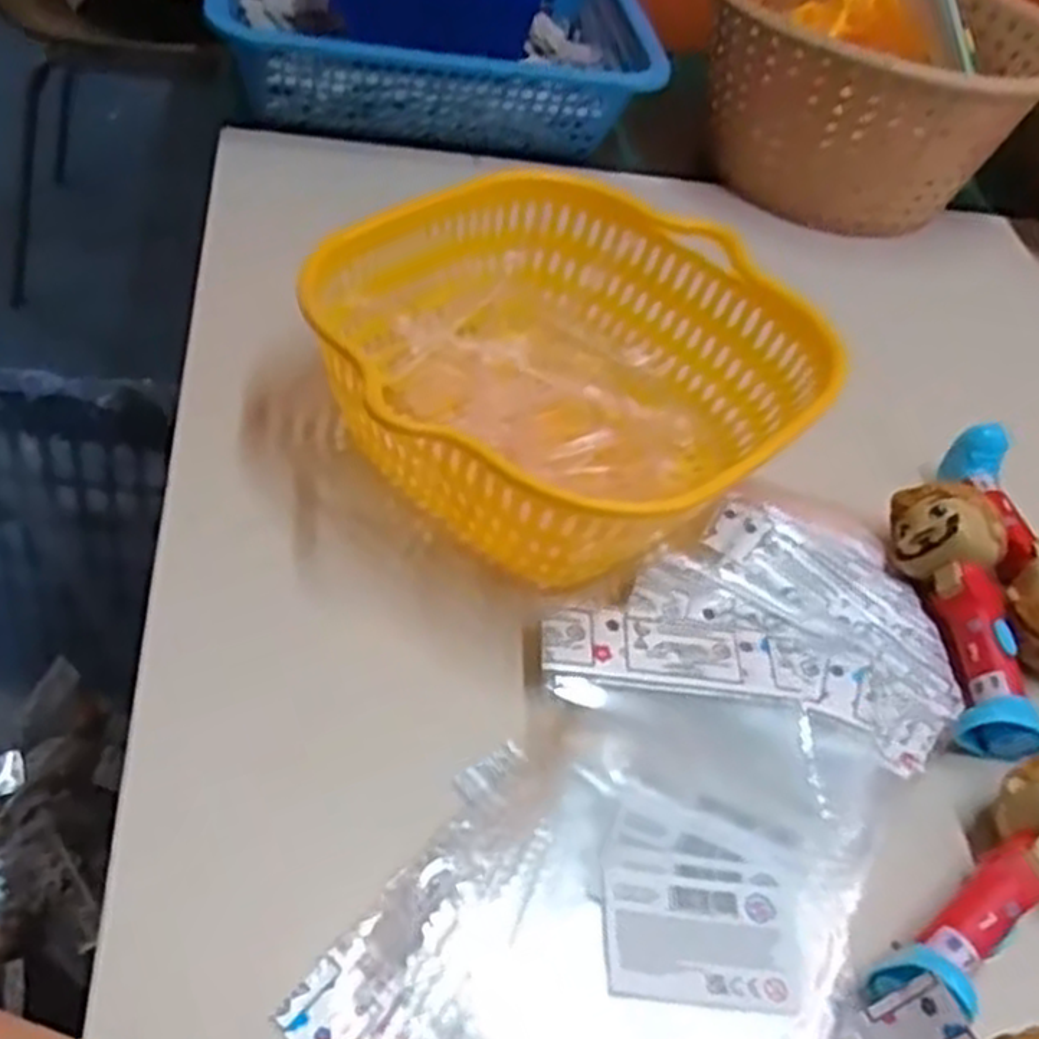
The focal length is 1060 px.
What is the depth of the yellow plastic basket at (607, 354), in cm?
45.9
